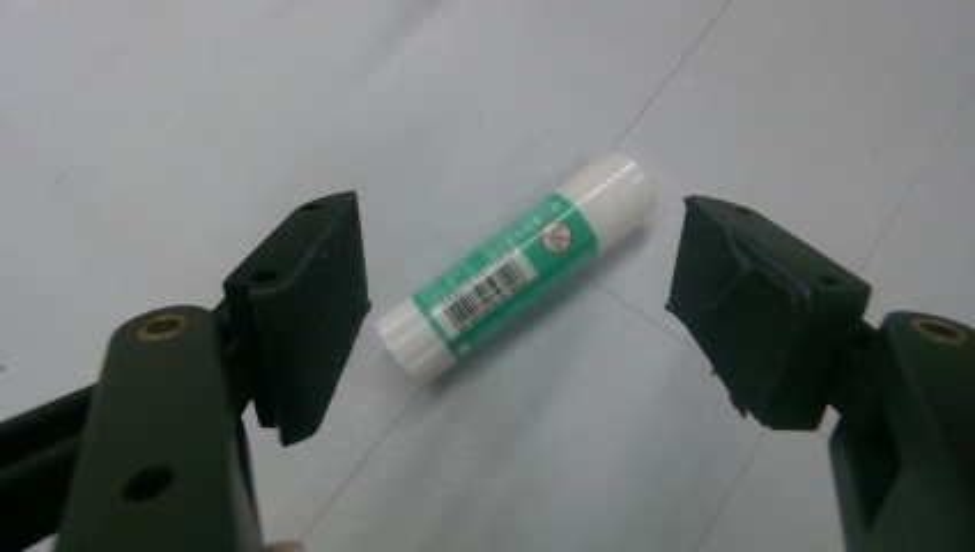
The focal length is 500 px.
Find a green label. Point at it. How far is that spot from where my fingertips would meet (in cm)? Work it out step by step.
Where the fingertips would meet: pixel (509, 254), depth ≈ 10.8 cm
Green label: pixel (518, 263), depth ≈ 15.0 cm
Forward = object depth - fingertip depth = 15.0 - 10.8 = 4.2 cm
Right of the fingertips ≈ 0.5 cm
Down from the fingertips ≈ 0.1 cm
Total distance = √(forward² + right² + down²) = √(4.2² + 0.5² + 0.1²) = 4.2 cm
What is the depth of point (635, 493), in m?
0.148
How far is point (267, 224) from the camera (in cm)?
19.0
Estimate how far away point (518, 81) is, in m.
0.200
